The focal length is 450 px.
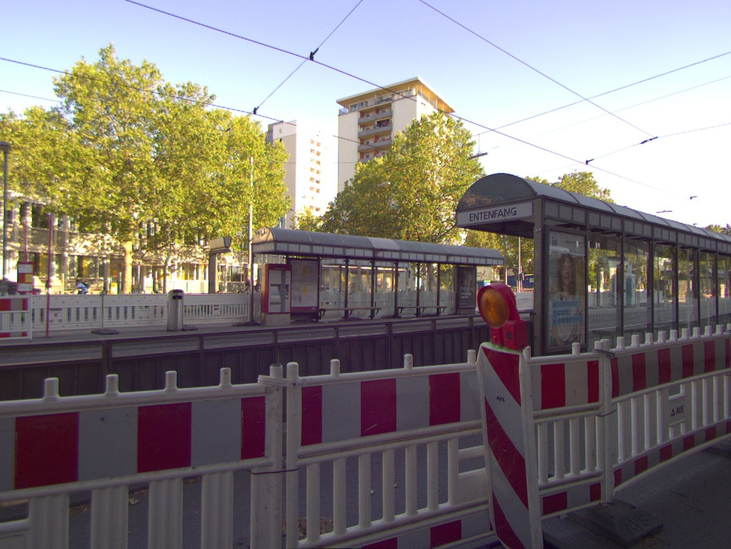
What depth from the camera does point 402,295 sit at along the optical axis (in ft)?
64.6

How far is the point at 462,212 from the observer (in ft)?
26.1

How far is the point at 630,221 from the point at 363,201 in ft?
141

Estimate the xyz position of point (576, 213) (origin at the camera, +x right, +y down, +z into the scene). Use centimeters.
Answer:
(355, -98, 778)

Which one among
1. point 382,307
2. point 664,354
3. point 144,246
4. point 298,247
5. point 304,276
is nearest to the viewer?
point 664,354

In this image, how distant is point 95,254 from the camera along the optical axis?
3883cm

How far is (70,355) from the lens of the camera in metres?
8.64

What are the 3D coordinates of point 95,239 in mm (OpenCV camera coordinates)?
(-23926, -2973, 38708)

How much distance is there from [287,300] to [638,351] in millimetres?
12531

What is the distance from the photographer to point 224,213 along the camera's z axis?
1296 inches

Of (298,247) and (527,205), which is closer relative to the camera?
(527,205)

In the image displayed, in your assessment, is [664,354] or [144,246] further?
[144,246]

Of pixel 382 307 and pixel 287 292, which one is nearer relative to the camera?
pixel 287 292

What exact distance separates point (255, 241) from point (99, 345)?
5714 millimetres

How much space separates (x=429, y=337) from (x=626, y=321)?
2.35m

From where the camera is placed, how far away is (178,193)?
34.0 meters

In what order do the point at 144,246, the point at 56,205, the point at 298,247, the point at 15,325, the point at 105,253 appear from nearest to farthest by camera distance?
1. the point at 15,325
2. the point at 298,247
3. the point at 56,205
4. the point at 144,246
5. the point at 105,253

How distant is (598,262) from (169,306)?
1078cm

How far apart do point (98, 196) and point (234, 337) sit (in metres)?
21.4

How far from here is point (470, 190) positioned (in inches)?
309

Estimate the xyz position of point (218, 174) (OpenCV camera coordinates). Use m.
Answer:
(-12.13, -7.89, 36.60)

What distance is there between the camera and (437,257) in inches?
723

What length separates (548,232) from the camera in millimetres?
7128
